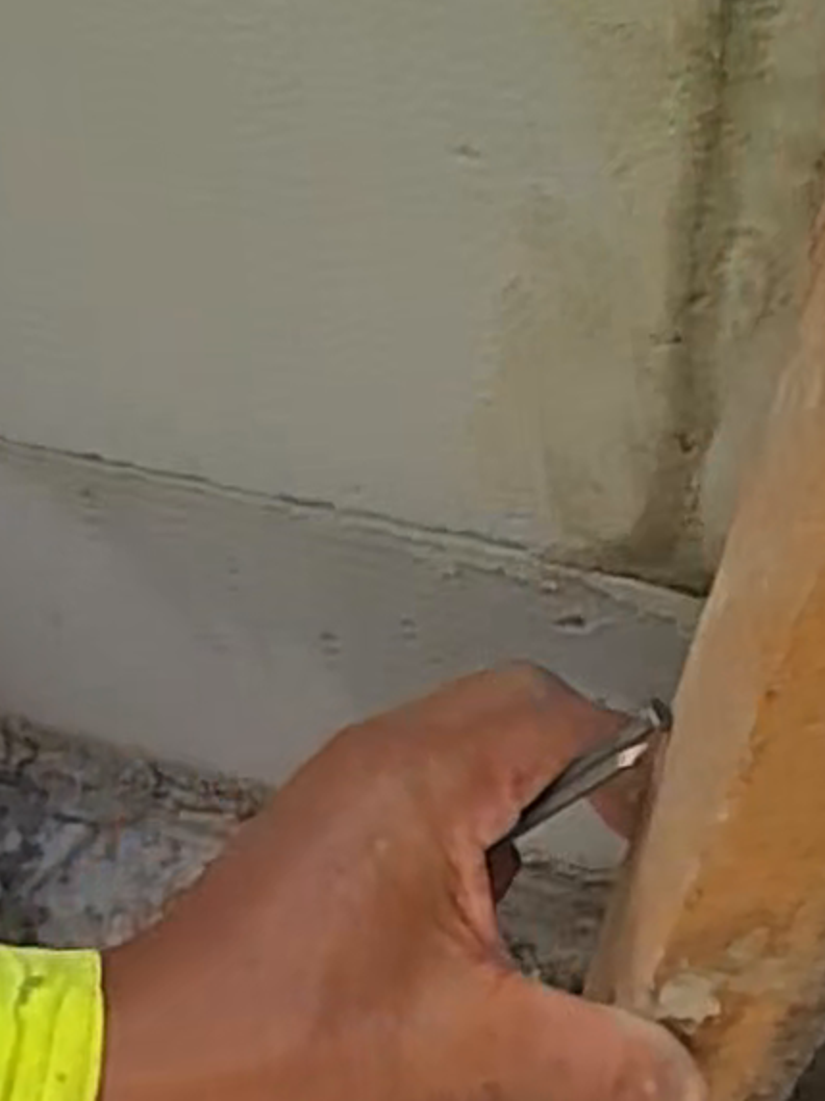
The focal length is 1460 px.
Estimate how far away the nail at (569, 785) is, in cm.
30.8
